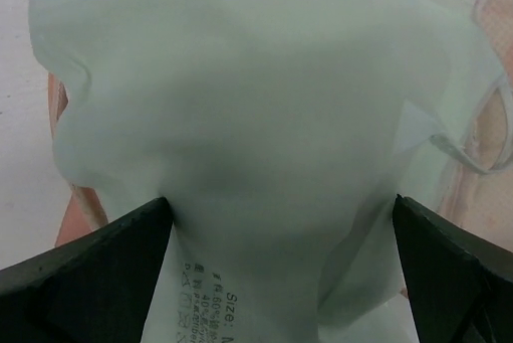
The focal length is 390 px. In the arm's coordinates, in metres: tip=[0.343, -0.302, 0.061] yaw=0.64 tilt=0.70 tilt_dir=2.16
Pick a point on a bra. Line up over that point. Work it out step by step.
Bra: pixel (254, 99)
Spot straight below the gripper: (288, 205)
Offset right in the picture ≈ -0.011 m
Offset up in the picture ≈ 0.041 m
Picture right, in the arm's axes = (cos(yaw), sin(yaw)) = (cos(0.64), sin(0.64)) = (0.802, 0.597)
Picture up, in the arm's axes = (-sin(yaw), cos(yaw)) = (-0.597, 0.802)
Move = offset right · picture right + offset up · picture up = -0.011 · (0.802, 0.597) + 0.041 · (-0.597, 0.802) = (-0.033, 0.026) m
Goal = tip + move = (0.343, -0.302) + (-0.033, 0.026) = (0.310, -0.276) m
Distance to move = √((-0.033)² + 0.026²) = 0.042 m
Lined up before the move (within 0.02 m)? 0.042 ≥ 0.02, so no
